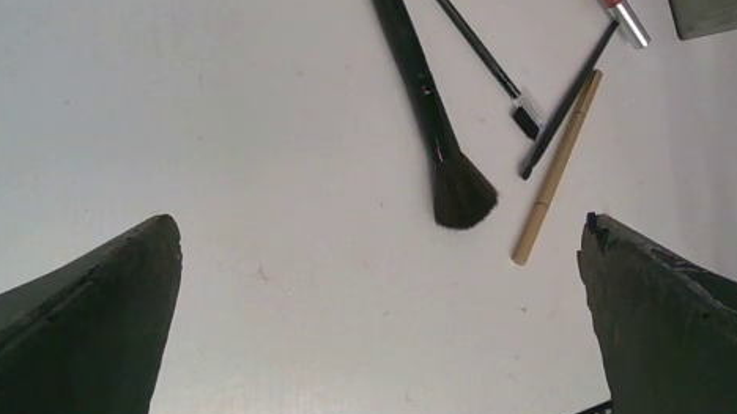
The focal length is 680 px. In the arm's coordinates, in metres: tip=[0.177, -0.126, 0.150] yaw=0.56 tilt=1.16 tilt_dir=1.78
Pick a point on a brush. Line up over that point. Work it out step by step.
Brush: at (463, 192)
Where the gripper would land: (149, 240)
Error right in the image: about 0.160 m
Error up in the image: about 0.027 m
Image right, in the arm's axes = (cos(yaw), sin(yaw)) = (cos(0.56), sin(0.56)) = (0.847, 0.531)
Image up, in the arm's axes = (-sin(yaw), cos(yaw)) = (-0.531, 0.847)
Move = error right * image right + error up * image up = 0.160 * (0.847, 0.531) + 0.027 * (-0.531, 0.847) = (0.121, 0.108) m
New position = tip + move = (0.177, -0.126) + (0.121, 0.108) = (0.298, -0.018) m
Distance to move = sqrt(0.121^2 + 0.108^2) = 0.162 m
Lined up to begin with (within 0.02 m)? 0.162 >= 0.02, so no
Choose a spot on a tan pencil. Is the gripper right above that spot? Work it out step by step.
Tan pencil: at (592, 82)
Where the gripper would land: (149, 240)
Error right in the image: about 0.290 m
Error up in the image: about 0.109 m
Image right, in the arm's axes = (cos(yaw), sin(yaw)) = (cos(0.56), sin(0.56)) = (0.847, 0.531)
Image up, in the arm's axes = (-sin(yaw), cos(yaw)) = (-0.531, 0.847)
Move = error right * image right + error up * image up = 0.290 * (0.847, 0.531) + 0.109 * (-0.531, 0.847) = (0.188, 0.246) m
New position = tip + move = (0.177, -0.126) + (0.188, 0.246) = (0.365, 0.120) m
Distance to move = sqrt(0.188^2 + 0.246^2) = 0.310 m
Lined up (within 0.02 m)? 0.310 >= 0.02, so no
